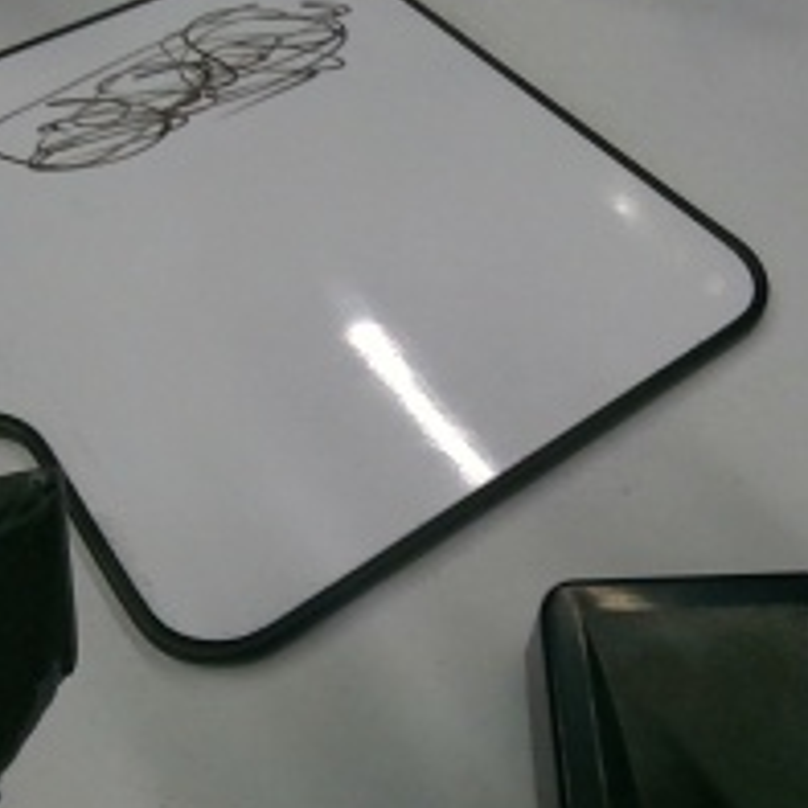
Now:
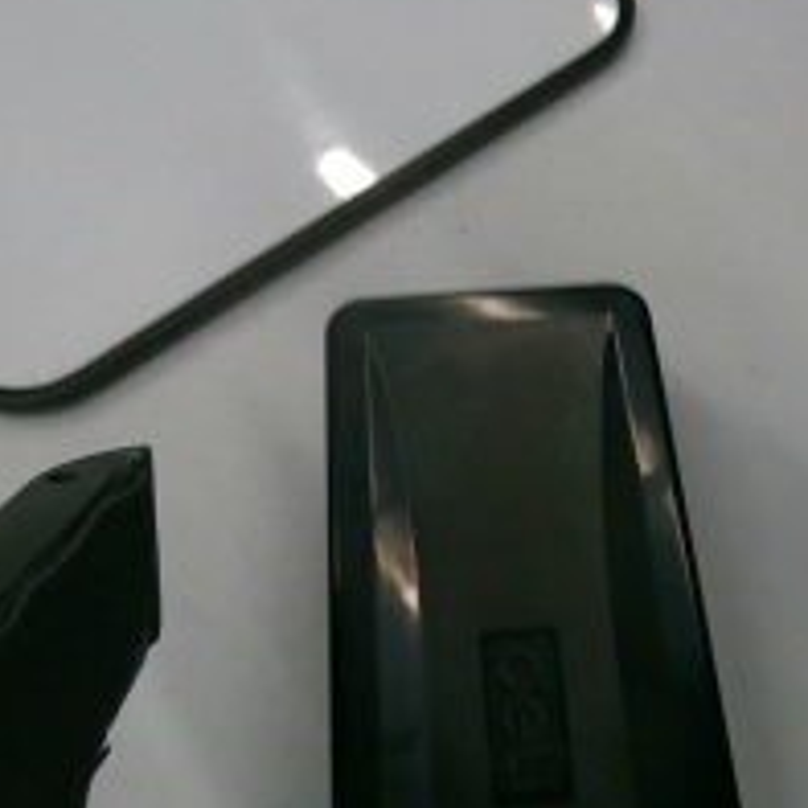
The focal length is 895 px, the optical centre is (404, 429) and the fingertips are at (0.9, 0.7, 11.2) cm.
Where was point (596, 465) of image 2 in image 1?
out of view
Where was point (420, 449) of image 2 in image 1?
[643, 733]
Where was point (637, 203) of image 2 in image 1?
[788, 469]
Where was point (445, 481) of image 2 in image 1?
[670, 768]
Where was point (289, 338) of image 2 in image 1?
[466, 595]
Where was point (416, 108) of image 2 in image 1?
[577, 375]
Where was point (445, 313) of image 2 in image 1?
[653, 599]
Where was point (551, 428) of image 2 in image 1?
[769, 718]
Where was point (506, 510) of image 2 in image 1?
[735, 805]
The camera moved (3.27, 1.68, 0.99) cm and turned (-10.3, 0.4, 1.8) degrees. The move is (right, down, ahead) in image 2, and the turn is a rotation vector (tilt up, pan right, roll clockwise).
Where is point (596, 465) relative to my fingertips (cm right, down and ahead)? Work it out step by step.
Match in image 1: out of view, so can't triangulate
Depth: about 12.4 cm
Right of the camera = (x - centre x) * depth / focal length = (596 - 404) * 12.4 / 895 = 2.7 cm
Down from the camera = (y - centre y) * depth / focal length = (465 - 429) * 12.4 / 895 = 0.5 cm
From the fingertips = (right, down, depth) - fingertips = (2.7, 0.5, 12.4) - (0.9, 0.7, 11.2) = (1.8, -0.2, 1.2) cm
Between the fingers? maybe
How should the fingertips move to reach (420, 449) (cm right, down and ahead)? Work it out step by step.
Match in image 1: (643, 733)
Lens distortion: small
With the camera's turn undone = (643, 733) rotated by (10.3, -0.4, -1.8) degrees = (633, 555)
Parallax in x = 633 - 420 = 213 px
Pixels from centre = 633 - 404 = 229 px
Depth = (focal length * move right - pixels from centre * move ahead) / parallax = (895 * 3.27 - 229 * 0.99) / 213 = (2926.65 - 226.71) / 213 = 2699.94 / 213 = 12.7 cm
Right of the camera = (x - centre x) * depth / focal length = (420 - 404) * 12.7 / 895 = 0.2 cm
Down from the camera = (y - centre y) * depth / focal length = (449 - 429) * 12.7 / 895 = 0.3 cm
From the fingertips = (right, down, depth) - fingertips = (0.2, 0.3, 12.7) - (0.9, 0.7, 11.2) = (-0.7, -0.4, 1.5) cm
Between the fingers? no
